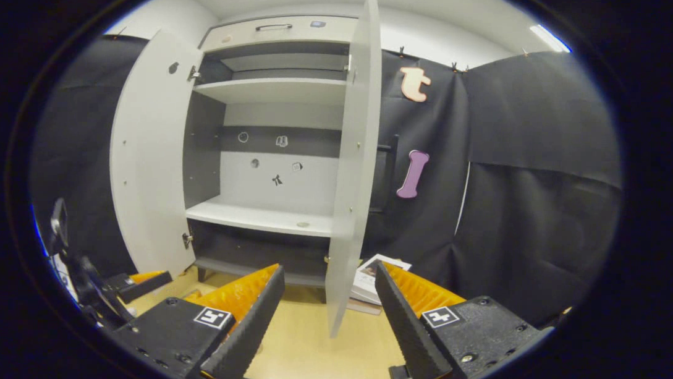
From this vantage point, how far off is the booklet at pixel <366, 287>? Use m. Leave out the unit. 0.578
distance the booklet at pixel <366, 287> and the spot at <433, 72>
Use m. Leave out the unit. 1.364
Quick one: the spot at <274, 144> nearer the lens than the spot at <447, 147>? yes
